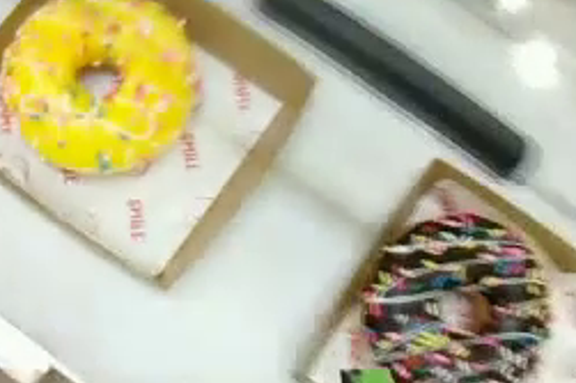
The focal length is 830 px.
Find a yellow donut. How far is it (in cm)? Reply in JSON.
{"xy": [88, 30], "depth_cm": 39.4}
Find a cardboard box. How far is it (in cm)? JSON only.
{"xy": [230, 42], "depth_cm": 41.4}
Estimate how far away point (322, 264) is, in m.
0.398
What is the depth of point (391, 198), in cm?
40.8
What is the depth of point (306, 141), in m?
0.417
